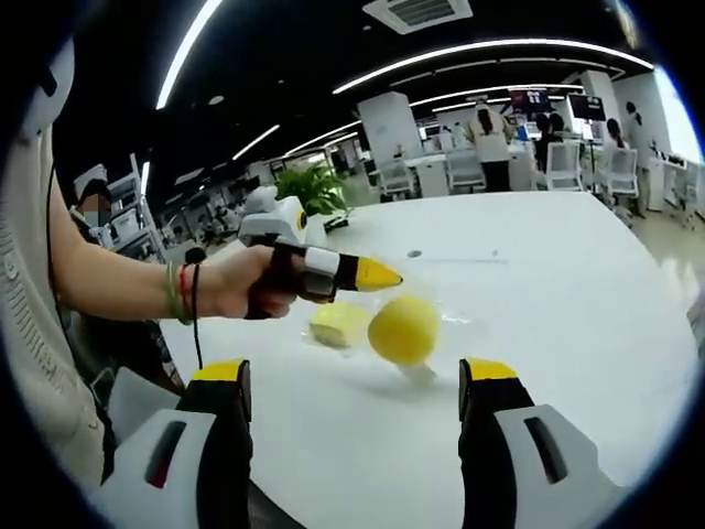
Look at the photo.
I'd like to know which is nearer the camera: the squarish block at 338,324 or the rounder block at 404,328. rounder block
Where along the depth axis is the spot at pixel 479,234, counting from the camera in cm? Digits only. 58.9
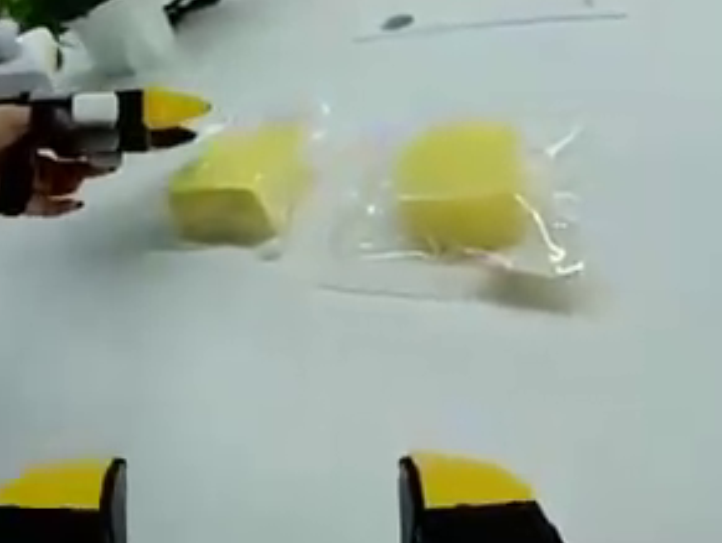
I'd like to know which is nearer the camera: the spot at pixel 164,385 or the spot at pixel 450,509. spot at pixel 450,509
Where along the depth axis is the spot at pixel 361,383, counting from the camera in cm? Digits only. 25.7
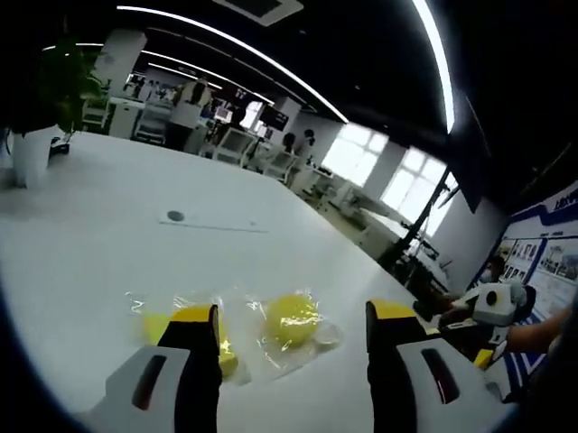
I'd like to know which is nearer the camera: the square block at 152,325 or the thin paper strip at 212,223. square block
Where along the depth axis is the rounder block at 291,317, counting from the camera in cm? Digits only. 23.9
